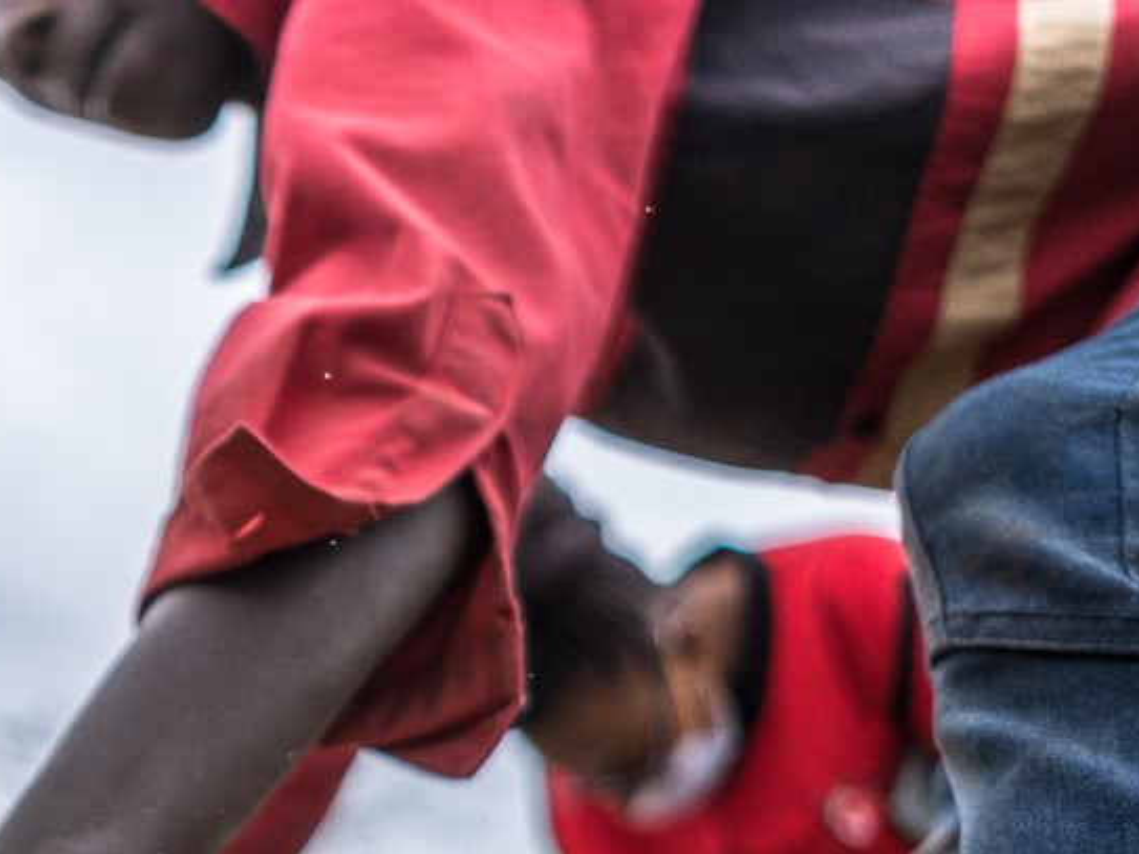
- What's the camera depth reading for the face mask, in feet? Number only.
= 6.4
